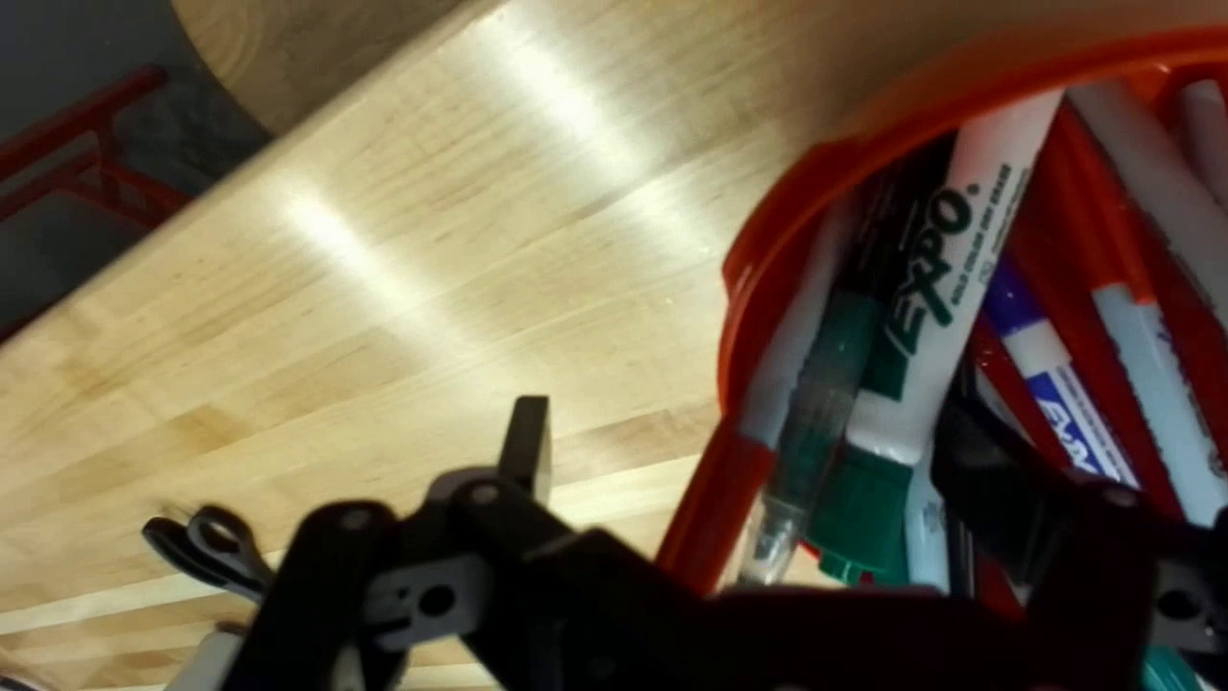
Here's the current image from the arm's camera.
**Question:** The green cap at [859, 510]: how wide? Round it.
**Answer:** ~2 cm

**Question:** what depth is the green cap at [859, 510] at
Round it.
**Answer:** ~16 cm

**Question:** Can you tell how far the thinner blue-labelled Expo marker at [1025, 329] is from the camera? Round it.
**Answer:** ~17 cm

